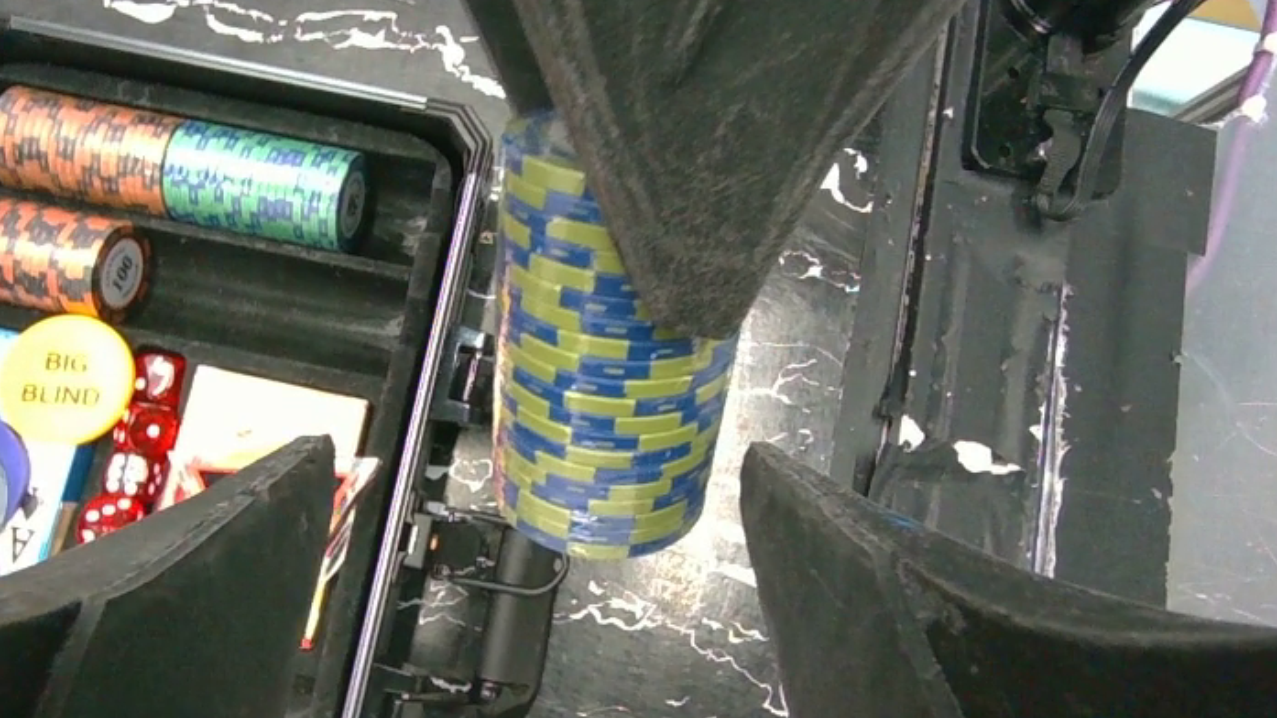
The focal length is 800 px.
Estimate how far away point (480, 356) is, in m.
0.29
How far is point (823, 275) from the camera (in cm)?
34.6
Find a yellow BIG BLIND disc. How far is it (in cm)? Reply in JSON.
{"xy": [63, 378], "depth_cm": 28.9}
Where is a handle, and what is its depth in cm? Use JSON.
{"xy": [517, 620], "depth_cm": 29.1}
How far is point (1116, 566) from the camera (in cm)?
32.5
